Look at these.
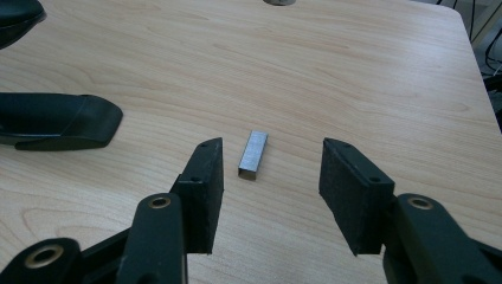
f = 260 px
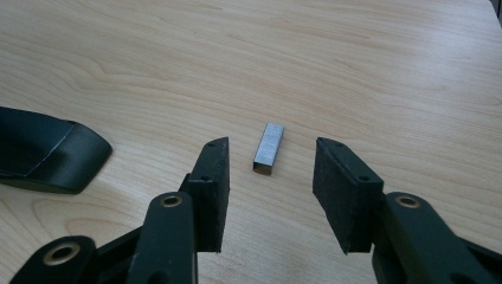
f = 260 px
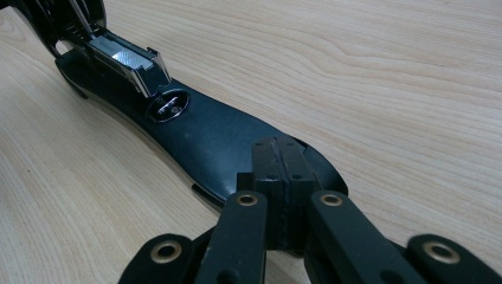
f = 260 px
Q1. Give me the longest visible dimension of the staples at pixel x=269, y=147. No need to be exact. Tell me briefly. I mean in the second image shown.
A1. Roughly 36mm.

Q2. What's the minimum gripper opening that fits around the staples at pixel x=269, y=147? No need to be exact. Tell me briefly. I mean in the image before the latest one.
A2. Around 13mm across.

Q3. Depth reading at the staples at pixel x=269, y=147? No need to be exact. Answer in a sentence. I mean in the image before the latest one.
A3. The depth is 169mm.

